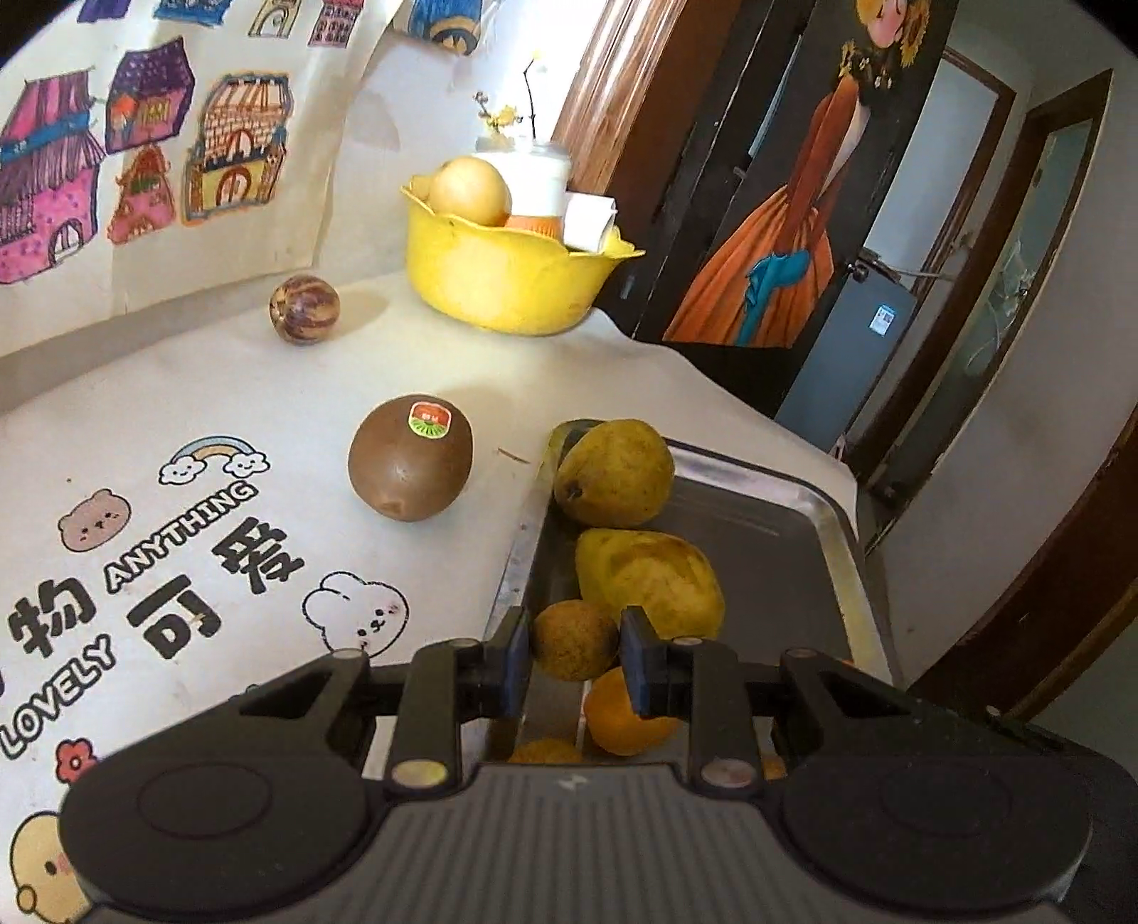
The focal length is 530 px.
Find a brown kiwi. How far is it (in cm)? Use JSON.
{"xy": [411, 457], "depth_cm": 20.7}
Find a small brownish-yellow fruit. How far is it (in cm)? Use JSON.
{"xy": [573, 638], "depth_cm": 12.9}
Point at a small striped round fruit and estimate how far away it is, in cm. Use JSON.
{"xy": [304, 310], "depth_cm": 29.5}
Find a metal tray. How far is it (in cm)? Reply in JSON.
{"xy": [797, 562], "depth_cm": 29.5}
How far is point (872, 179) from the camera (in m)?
0.939
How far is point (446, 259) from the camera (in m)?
0.359
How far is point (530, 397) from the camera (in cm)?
36.1
